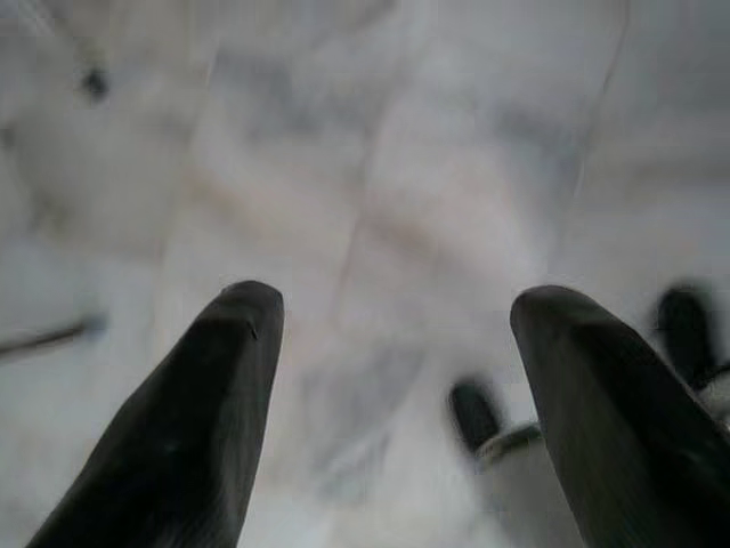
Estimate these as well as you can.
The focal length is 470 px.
i need the depth for the spot at pixel (187, 298)
A. 149.1 cm
B. 70.6 cm
B.

Quick one: depth of the spot at pixel (592, 212)?
A. 60.6 cm
B. 30.7 cm
A.

What's the depth to the spot at pixel (387, 43)?
A. 93.6 cm
B. 63.6 cm
B.

farther from camera: the spot at pixel (136, 104) or the spot at pixel (491, 152)?
A. the spot at pixel (491, 152)
B. the spot at pixel (136, 104)
B.

distance from the spot at pixel (592, 212) to the spot at pixel (299, 263)?
A. 40.0 cm
B. 21.2 cm
C. 11.2 cm
A.

Estimate how far from the lens the spot at pixel (299, 263) is.
A. 64.7 cm
B. 321.3 cm
C. 188.3 cm
D. 110.4 cm
A.

